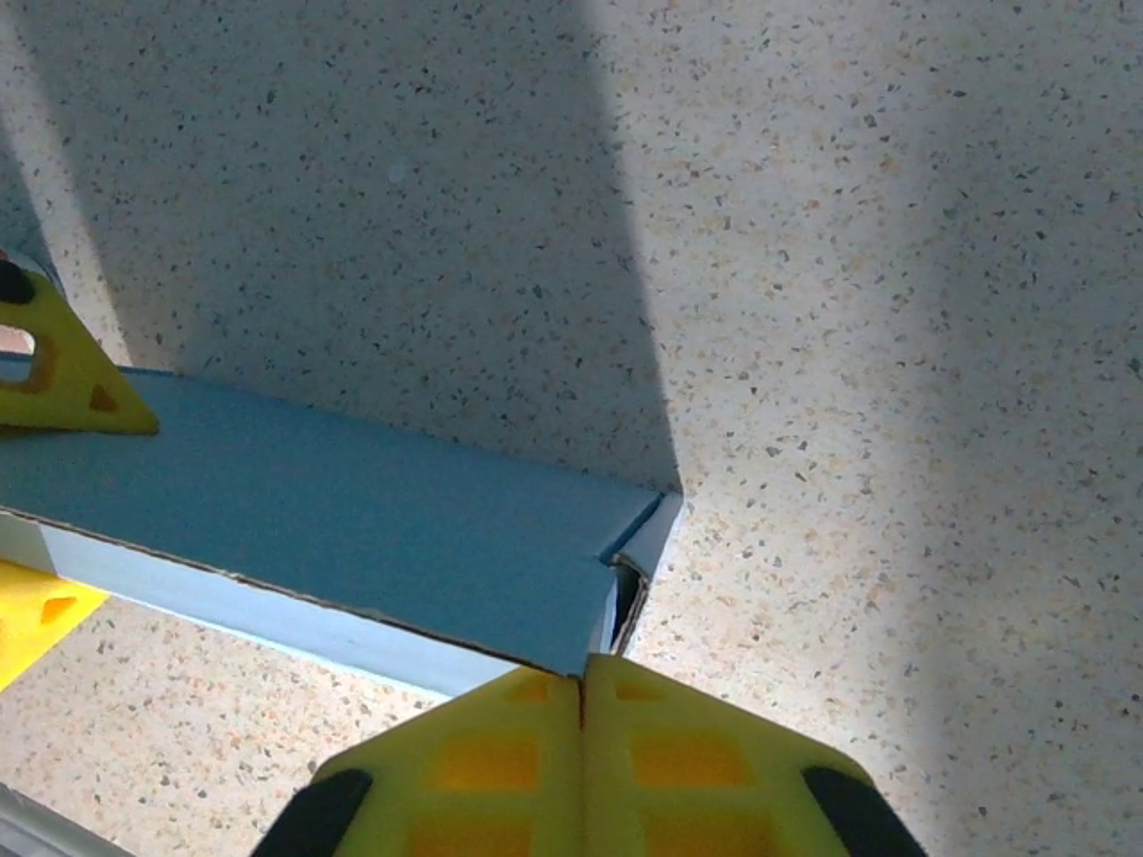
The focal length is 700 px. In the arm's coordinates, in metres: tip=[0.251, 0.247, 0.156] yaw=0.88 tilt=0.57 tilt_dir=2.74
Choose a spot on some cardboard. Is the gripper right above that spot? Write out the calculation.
Cardboard: at (406, 557)
Where the gripper would land: (661, 573)
Gap right in the picture ≈ -0.034 m
Gap up in the picture ≈ 0.016 m
Picture right, in the arm's axes = (cos(yaw), sin(yaw)) = (cos(0.88), sin(0.88)) = (0.637, 0.771)
Picture up, in the arm's axes = (-sin(yaw), cos(yaw)) = (-0.771, 0.637)
Move = gap right × picture right + gap up × picture up = -0.034 × (0.637, 0.771) + 0.016 × (-0.771, 0.637) = (-0.034, -0.016) m
Target = tip + move = (0.251, 0.247) + (-0.034, -0.016) = (0.217, 0.231) m
Length of the move = √((-0.034)² + (-0.016)²) = 0.038 m
Lined up (within 0.02 m)? 0.038 ≥ 0.02, so no
